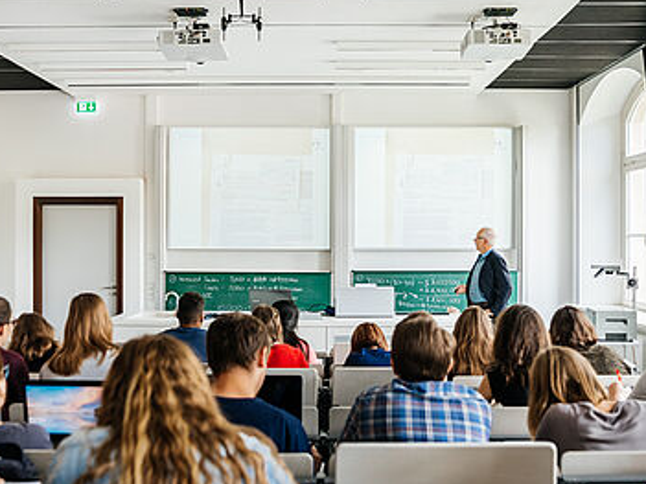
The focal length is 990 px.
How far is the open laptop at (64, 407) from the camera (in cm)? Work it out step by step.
Endpoints: (26, 404), (99, 404)
Actual size ≈ 27.1 cm
Size in the image = 99 − 26 = 73 px
Depth = focal length × actual size ÷ size in the image = 990 × 27.1 ÷ 73 = 367.5 cm
